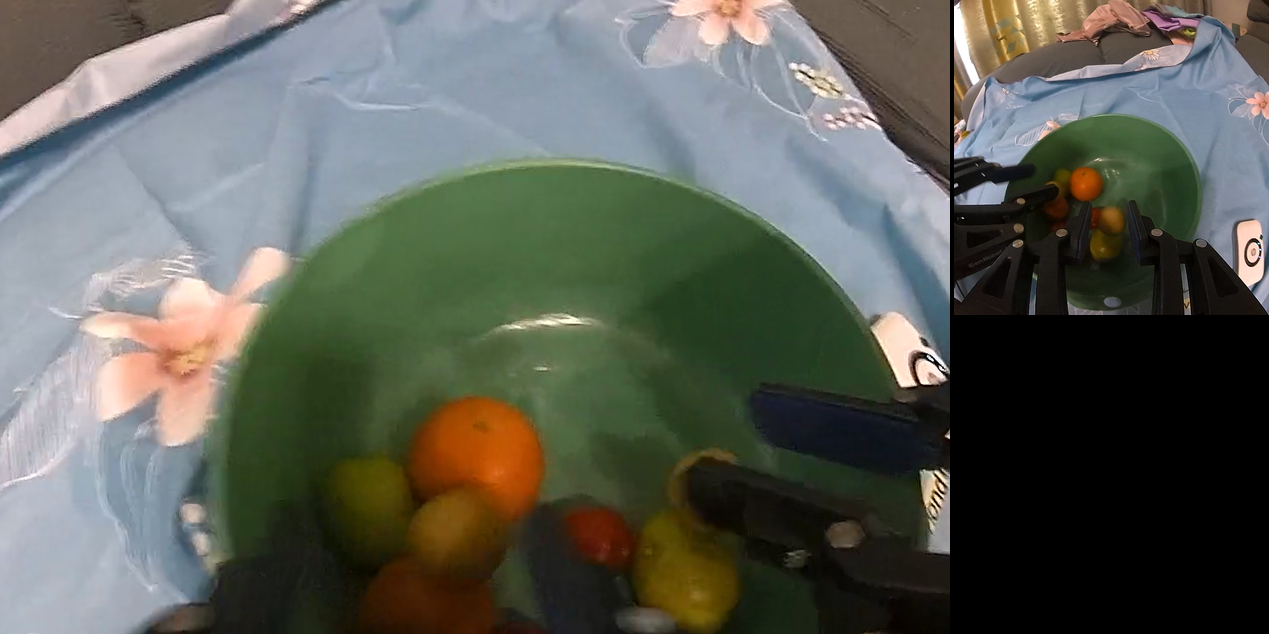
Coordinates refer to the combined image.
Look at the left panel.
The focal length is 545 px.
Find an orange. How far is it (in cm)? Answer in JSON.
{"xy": [474, 455], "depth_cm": 16.7}
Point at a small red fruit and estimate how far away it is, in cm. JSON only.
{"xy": [599, 535], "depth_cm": 16.4}
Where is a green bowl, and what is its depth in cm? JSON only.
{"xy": [555, 224], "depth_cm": 19.8}
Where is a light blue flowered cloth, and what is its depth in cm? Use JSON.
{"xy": [467, 64], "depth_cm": 38.9}
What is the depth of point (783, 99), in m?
0.352
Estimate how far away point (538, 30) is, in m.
0.437
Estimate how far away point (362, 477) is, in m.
0.174
